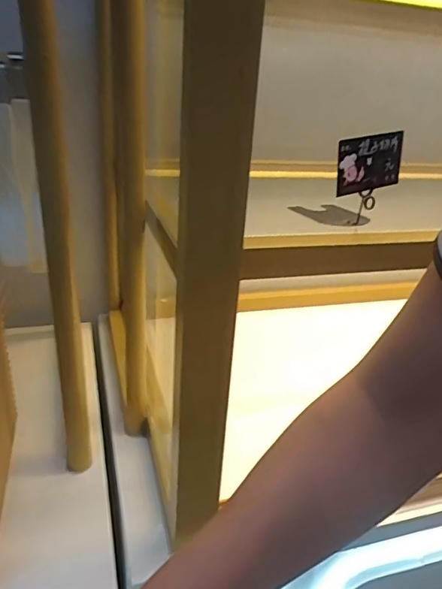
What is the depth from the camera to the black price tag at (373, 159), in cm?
45.8
